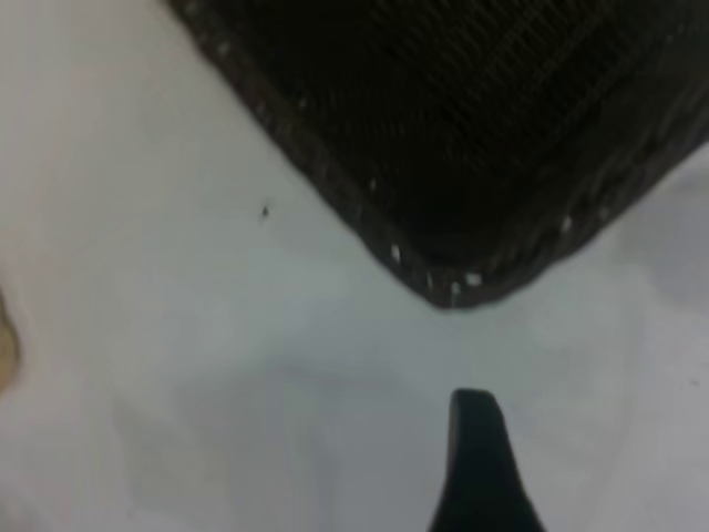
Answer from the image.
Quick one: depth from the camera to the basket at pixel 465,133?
The basket at pixel 465,133 sits about 32 centimetres away.

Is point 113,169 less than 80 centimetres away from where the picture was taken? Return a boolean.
True

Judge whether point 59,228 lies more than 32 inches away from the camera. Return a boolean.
False

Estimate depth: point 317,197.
Roughly 37 centimetres from the viewpoint.

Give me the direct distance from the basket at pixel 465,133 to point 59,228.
My estimate is 30 centimetres.

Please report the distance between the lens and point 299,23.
Approximately 35 centimetres.

